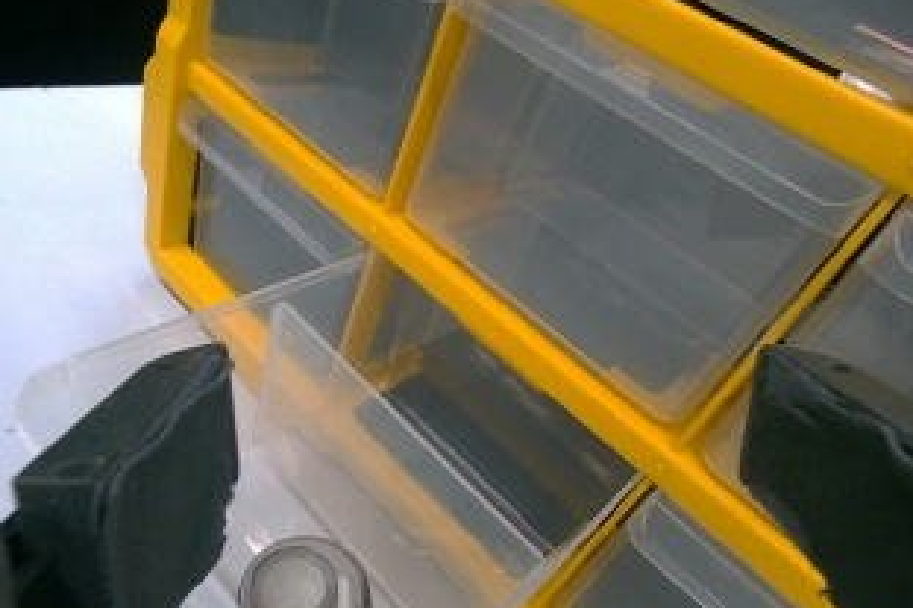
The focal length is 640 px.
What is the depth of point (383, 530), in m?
0.210
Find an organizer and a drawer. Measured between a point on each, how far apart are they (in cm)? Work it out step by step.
Organizer: pixel (911, 36), depth ≈ 12.2 cm
Drawer: pixel (647, 215), depth ≈ 16.5 cm
Offset in the image plane ≈ 4.6 cm
Depth offset = 16.5 − 12.2 = 4.3 cm
Straight-line distance = √(offset in the image plane² + depth offset²) = √(4.6² + 4.3²) = 6.3 cm
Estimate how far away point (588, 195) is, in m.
0.174
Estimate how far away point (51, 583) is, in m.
0.063
